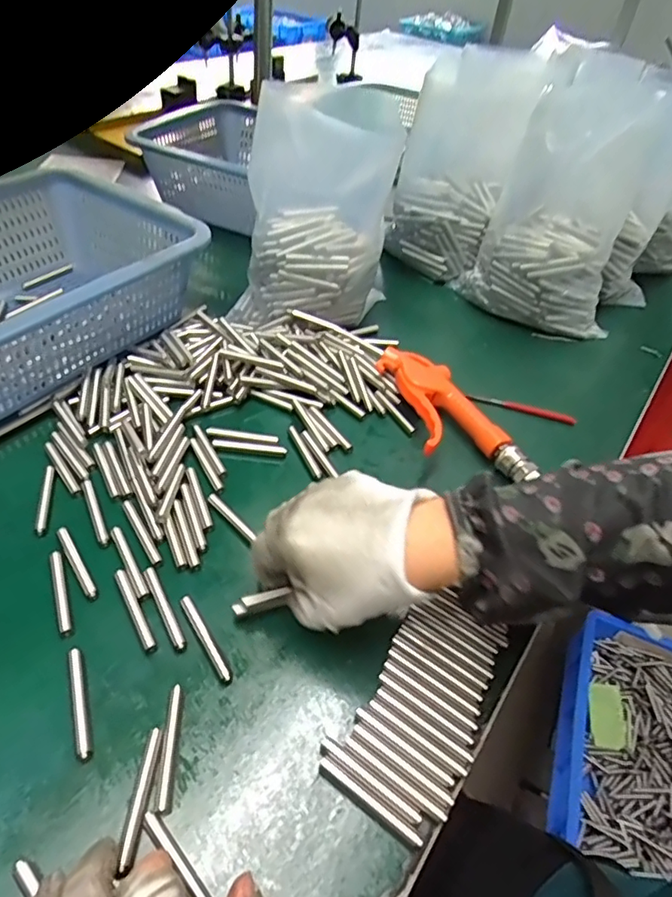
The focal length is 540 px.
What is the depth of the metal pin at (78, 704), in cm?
29.2
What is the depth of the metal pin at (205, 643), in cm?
32.2
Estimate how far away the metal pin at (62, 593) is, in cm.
33.6
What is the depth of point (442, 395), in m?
0.443
